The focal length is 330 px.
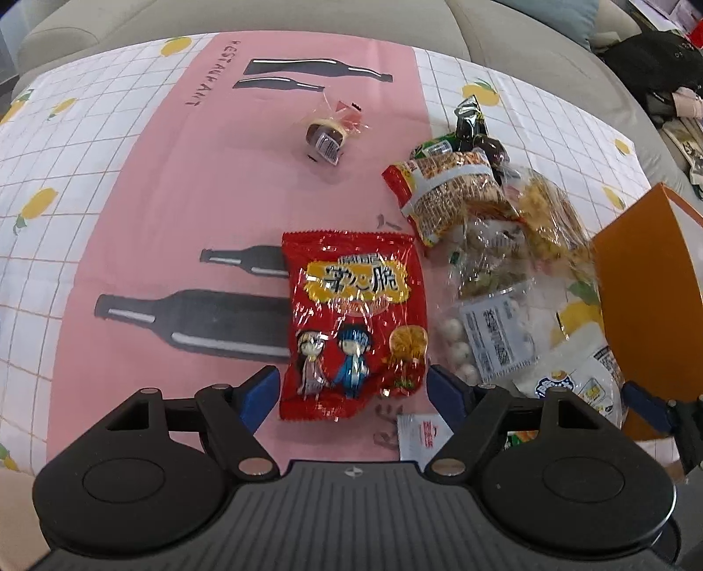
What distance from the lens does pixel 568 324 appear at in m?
0.238

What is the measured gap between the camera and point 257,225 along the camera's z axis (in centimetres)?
22.6

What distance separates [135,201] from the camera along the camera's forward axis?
218mm

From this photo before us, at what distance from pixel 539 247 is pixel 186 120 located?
1.110 ft

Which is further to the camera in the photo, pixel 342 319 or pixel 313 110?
pixel 313 110

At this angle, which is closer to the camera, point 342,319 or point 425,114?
point 342,319

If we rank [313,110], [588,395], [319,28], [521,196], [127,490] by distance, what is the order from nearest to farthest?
[127,490] → [588,395] → [521,196] → [313,110] → [319,28]

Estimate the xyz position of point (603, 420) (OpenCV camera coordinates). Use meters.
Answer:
(0.069, 0.035, 0.065)

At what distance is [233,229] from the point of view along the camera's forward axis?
22.2cm

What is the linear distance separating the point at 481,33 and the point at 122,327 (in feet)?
2.436

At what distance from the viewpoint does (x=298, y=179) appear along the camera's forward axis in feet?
0.807

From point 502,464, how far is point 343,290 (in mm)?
143

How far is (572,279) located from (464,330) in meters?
0.147

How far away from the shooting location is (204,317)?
19.6 cm

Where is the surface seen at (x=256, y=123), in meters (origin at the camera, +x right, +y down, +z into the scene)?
(-0.089, -0.157, 0.264)

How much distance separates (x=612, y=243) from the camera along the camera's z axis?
0.793 feet

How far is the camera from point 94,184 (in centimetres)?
21.9

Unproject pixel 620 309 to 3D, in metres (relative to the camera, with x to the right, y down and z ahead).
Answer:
(0.244, 0.014, 0.227)

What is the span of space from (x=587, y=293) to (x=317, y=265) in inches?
9.90

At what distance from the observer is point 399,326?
185mm

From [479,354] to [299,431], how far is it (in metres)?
0.122

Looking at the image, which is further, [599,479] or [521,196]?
[521,196]

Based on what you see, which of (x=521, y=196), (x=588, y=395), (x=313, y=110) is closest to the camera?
(x=588, y=395)
